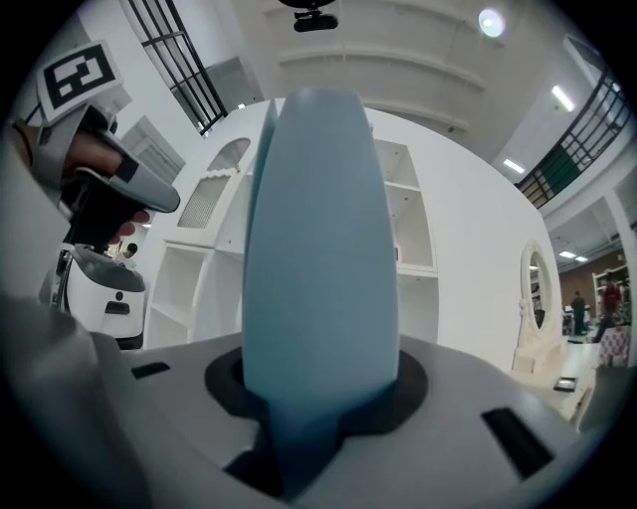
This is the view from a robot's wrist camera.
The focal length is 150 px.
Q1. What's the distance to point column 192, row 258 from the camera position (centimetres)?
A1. 54

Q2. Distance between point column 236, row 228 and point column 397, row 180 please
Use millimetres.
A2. 779

